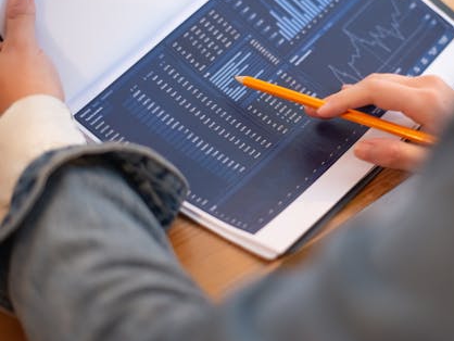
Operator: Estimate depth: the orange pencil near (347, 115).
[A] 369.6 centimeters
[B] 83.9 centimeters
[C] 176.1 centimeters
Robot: [B]
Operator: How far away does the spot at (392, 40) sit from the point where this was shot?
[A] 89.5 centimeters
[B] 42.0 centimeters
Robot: [A]
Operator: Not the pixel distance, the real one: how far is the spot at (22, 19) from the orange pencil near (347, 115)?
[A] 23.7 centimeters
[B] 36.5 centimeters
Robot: [A]
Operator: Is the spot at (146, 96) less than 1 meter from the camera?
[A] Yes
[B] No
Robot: [A]
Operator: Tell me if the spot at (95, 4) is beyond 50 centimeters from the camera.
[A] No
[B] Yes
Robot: [B]
